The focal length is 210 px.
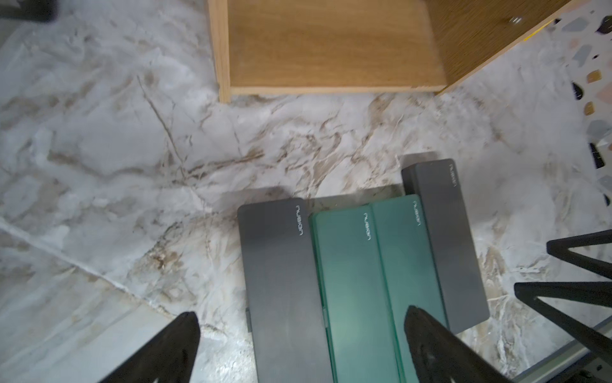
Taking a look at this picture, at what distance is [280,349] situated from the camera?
0.19m

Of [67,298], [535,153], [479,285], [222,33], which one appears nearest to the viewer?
[222,33]

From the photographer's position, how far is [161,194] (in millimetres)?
201

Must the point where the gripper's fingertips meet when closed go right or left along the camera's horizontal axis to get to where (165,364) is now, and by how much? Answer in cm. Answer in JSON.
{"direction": "left", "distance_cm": 4.6}

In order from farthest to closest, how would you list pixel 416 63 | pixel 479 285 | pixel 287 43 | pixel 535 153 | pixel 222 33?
pixel 535 153 → pixel 416 63 → pixel 479 285 → pixel 287 43 → pixel 222 33

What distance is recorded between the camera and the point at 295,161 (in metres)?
0.24

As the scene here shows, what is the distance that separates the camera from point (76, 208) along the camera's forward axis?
7.13 inches

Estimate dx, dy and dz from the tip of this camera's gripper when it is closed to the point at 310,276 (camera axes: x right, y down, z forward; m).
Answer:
(0.008, 0.019, 0.110)

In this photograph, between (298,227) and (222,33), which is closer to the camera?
(222,33)

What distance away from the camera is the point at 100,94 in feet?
0.65

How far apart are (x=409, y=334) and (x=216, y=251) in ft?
0.57

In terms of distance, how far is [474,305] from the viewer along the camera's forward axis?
257mm

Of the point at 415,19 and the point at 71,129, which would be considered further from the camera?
the point at 415,19

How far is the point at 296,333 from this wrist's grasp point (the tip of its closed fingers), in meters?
0.12

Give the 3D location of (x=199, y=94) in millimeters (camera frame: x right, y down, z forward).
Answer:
(-107, -101, 223)

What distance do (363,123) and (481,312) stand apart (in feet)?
0.85

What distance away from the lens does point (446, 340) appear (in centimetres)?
7.2

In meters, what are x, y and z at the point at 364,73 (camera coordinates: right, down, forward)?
(0.076, -0.143, 0.263)

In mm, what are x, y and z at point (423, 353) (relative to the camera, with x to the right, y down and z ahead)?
(46, 55, 82)

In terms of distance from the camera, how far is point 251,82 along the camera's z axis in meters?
0.22

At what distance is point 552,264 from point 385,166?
13.40 inches

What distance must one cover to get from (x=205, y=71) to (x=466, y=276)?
37.1 cm

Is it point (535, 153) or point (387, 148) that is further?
point (535, 153)

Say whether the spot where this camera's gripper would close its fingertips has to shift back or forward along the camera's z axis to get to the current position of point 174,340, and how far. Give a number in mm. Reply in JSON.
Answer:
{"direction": "back", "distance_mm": 19}

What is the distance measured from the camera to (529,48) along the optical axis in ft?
1.36

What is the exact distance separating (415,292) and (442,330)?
0.600ft

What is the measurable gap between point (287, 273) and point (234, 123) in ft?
0.51
